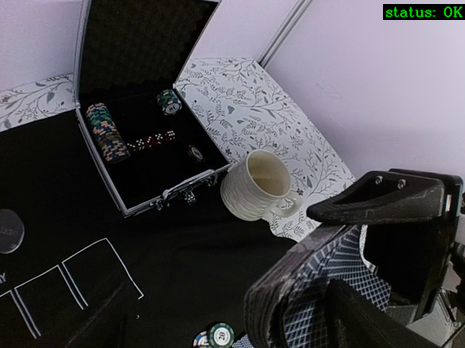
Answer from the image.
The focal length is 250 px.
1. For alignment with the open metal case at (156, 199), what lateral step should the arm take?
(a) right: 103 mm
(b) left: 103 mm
b
